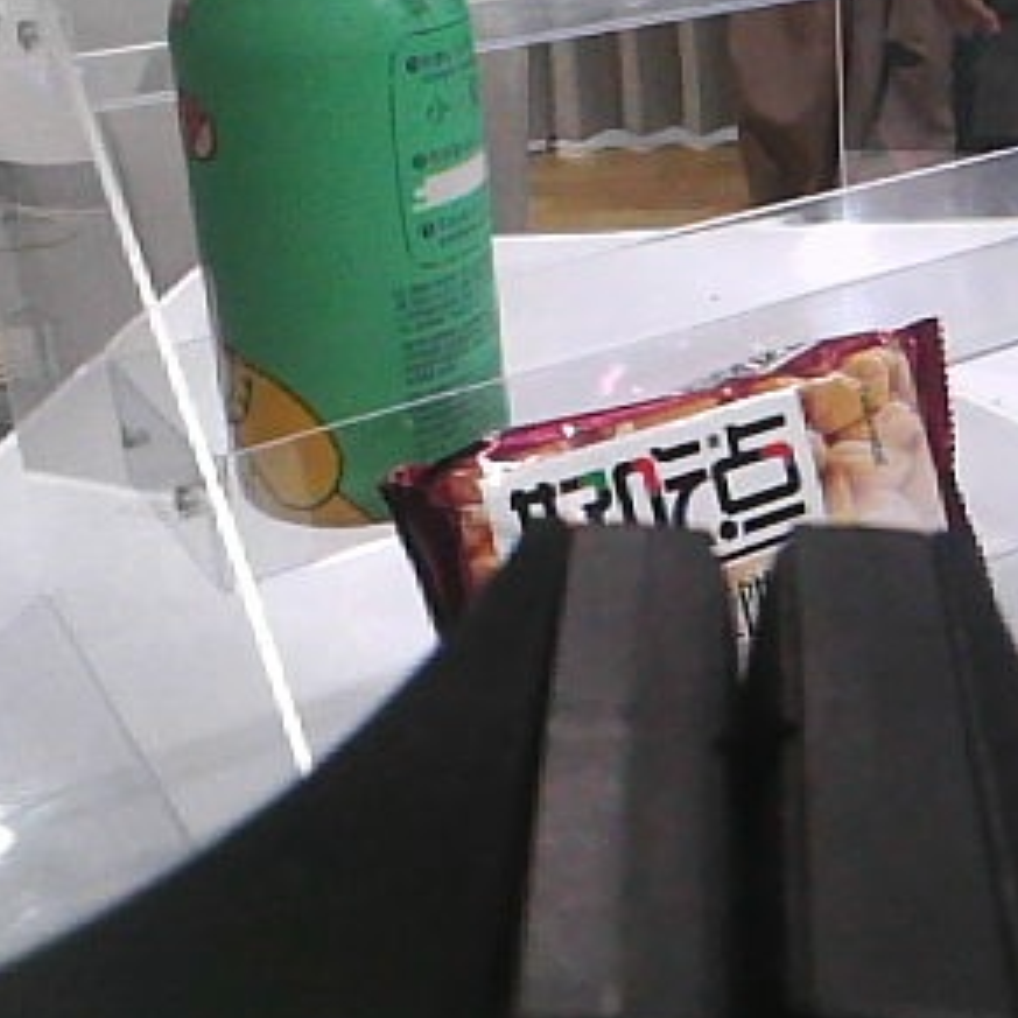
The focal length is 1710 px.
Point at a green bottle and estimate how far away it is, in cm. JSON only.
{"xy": [323, 47], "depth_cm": 35.7}
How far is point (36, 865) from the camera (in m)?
0.44
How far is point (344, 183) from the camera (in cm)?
36.6
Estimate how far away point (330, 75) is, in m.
0.36
